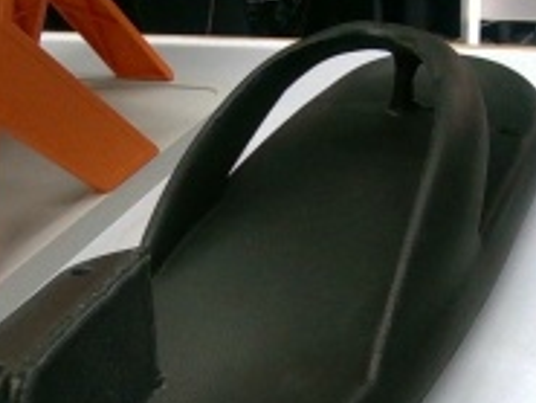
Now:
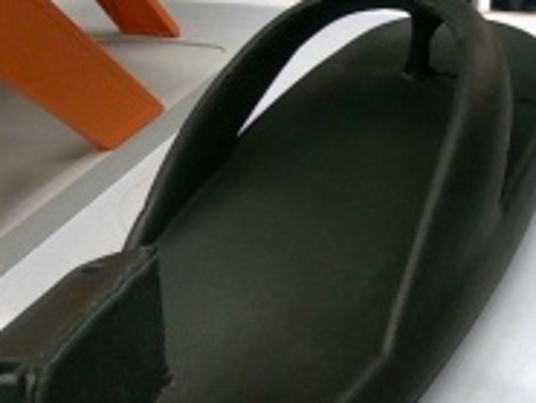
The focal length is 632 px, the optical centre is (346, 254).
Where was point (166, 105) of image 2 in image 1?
[161, 148]
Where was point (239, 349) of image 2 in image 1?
[232, 381]
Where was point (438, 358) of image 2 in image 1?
[423, 383]
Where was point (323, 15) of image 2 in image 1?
[310, 57]
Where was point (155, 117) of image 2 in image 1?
[149, 159]
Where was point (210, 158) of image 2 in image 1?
[202, 197]
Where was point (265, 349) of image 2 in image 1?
[257, 380]
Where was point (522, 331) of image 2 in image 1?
[506, 355]
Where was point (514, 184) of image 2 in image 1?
[493, 213]
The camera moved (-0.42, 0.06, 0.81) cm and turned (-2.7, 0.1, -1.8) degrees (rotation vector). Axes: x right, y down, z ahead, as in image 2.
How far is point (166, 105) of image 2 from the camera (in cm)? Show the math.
In image 1: (161, 148)
Lens distortion: small
Corrected for the turn = (161, 148) rotated by (2.7, -0.1, 1.8) degrees = (162, 111)
Disparity in y = 111 − 105 = 6 px, too small to triangulate
Depth ≈ 28.0 cm
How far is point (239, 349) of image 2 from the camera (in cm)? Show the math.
In image 1: (232, 381)
Lens distortion: small
Corrected for the turn = (232, 381) rotated by (2.7, -0.1, 1.8) degrees = (228, 347)
Disparity in x = 228 − 239 = -11 px
Pixels from centre = 228 − 346 = -118 px
Depth = (focal length × move right − pixels from centre × move ahead) ÷ disparity = (632 × (-0.42) − (-118) × 0.81) ÷ (-11) = (-265.44 − (-95.58)) ÷ (-11) = -169.86 ÷ (-11) = 15.4 cm
